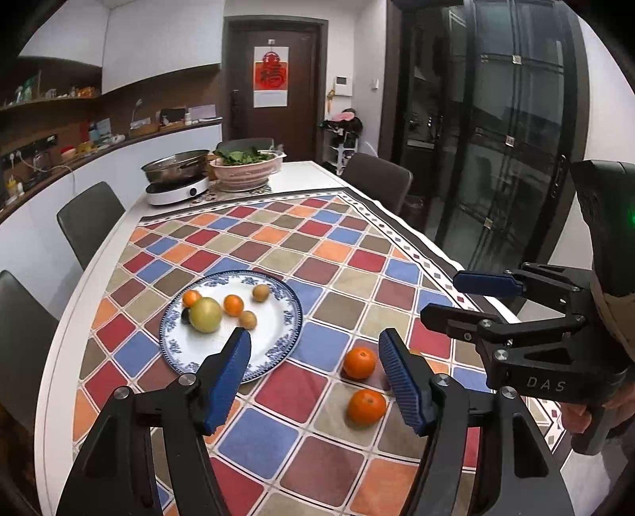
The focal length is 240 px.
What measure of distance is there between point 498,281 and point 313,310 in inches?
10.82

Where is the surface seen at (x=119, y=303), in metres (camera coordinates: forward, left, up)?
(0.355, 0.375, -0.063)

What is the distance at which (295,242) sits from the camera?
533 mm

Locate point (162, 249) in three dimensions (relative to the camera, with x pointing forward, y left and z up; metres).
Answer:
(0.504, 0.367, 0.050)

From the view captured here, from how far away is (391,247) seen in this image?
0.534 m

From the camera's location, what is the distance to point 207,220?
0.624m

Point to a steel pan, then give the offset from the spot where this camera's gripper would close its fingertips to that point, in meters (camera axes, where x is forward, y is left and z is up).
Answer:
(177,170), offset (0.526, 0.446, 0.357)

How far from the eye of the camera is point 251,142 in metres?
1.282

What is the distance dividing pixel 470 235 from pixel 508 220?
0.311 m

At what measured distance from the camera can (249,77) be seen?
1.712 meters

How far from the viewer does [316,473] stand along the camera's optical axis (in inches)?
7.27

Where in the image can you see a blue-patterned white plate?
[218, 343]

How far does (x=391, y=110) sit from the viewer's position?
1593 mm

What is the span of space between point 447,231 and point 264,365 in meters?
1.564

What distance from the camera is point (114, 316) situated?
0.326 m

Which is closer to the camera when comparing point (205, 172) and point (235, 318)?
point (235, 318)

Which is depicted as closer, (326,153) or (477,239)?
(477,239)

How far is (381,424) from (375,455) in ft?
0.130

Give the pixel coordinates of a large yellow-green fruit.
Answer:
(205, 314)

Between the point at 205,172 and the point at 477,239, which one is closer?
the point at 205,172

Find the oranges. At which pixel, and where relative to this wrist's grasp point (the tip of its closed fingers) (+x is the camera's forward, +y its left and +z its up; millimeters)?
(359,362), offset (136, -53, -73)
